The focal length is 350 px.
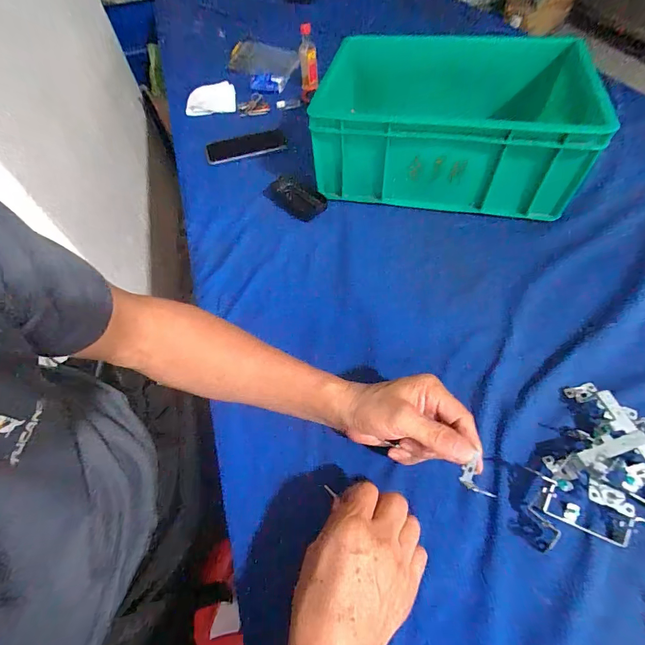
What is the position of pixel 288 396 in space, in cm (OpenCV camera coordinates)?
(-3.4, 7.5, 35.2)

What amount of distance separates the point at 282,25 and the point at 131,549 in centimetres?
114.4

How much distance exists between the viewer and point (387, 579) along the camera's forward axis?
25.4 centimetres

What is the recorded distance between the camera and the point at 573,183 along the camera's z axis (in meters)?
0.506

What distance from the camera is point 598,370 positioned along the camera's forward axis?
1.300 feet

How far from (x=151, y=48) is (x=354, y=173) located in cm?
105.6

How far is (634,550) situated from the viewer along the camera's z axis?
30.7 centimetres

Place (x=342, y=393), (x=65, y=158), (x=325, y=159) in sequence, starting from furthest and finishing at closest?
(x=65, y=158), (x=325, y=159), (x=342, y=393)

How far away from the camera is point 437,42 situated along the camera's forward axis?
24.13 inches

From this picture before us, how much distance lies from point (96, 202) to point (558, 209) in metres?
1.162

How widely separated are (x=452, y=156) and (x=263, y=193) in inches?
12.47

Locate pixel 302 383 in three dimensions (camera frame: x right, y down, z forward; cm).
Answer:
(-2.0, 6.1, 34.8)

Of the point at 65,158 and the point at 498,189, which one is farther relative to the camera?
the point at 65,158

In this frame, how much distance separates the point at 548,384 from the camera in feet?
1.297

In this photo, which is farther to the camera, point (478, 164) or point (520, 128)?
point (478, 164)

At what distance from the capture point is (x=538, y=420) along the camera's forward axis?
377mm

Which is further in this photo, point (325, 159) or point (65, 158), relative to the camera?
point (65, 158)

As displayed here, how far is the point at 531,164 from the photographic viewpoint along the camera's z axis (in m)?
0.483

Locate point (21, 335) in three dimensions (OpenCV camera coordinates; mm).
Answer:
(-190, 8, 220)

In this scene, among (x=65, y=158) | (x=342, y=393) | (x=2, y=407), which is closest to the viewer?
(x=2, y=407)

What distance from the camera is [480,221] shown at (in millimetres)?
557

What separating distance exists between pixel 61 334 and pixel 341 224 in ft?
1.469

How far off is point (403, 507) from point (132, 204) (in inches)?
43.04
